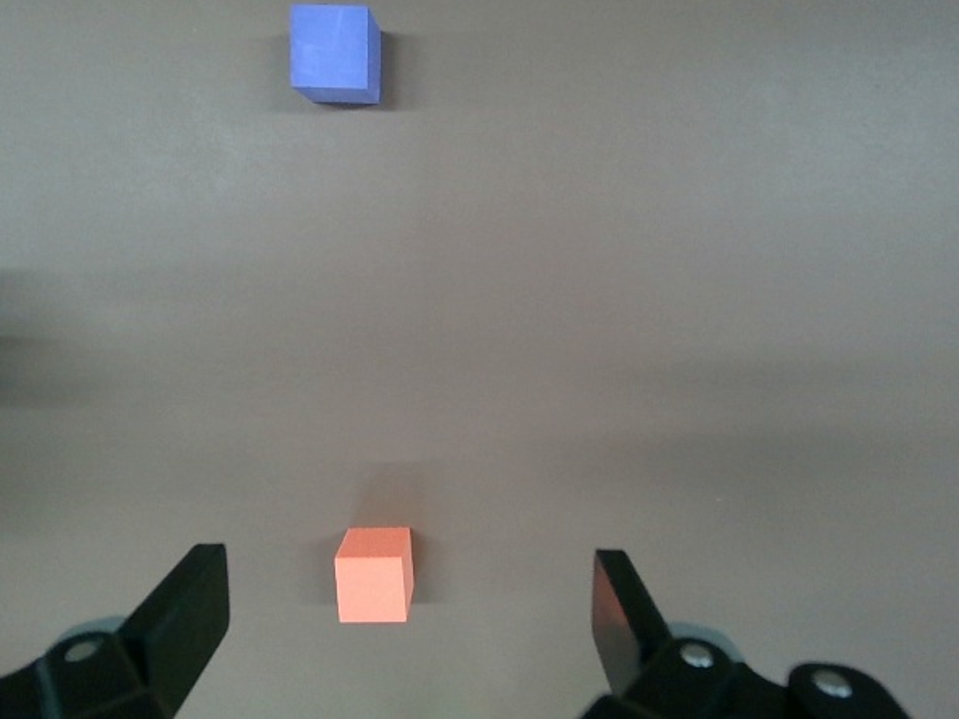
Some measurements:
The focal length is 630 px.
Horizontal side of the fingertips where the purple block at column 332, row 52 appears: left
Horizontally, the gripper falls on this side of the orange block at column 373, row 574 in the photo: right
the on-screen vertical direction for getting the orange block at column 373, row 574 to the purple block at column 332, row 52 is up
